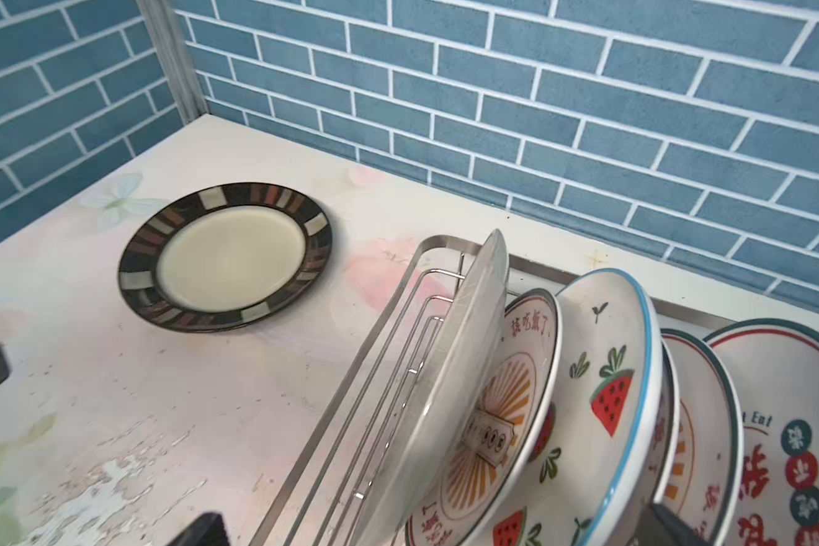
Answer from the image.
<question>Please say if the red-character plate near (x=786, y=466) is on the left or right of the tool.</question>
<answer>Right</answer>
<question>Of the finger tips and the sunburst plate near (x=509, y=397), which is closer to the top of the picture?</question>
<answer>The sunburst plate near (x=509, y=397)</answer>
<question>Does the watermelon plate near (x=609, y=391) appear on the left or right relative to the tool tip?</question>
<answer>Right</answer>
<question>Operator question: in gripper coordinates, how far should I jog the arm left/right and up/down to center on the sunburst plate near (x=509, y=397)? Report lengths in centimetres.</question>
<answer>Right 5.7 cm, down 9.3 cm</answer>
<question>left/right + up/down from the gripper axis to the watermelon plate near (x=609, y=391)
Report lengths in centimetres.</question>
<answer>Right 10.0 cm, down 5.8 cm</answer>
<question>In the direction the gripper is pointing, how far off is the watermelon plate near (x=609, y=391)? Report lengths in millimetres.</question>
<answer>115 mm</answer>
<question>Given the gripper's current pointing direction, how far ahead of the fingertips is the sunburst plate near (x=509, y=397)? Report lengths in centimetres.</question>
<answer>15.2 cm</answer>
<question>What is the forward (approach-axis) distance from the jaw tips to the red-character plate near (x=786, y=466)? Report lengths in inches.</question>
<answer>3.7 in</answer>
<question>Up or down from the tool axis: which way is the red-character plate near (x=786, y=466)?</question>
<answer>Down</answer>
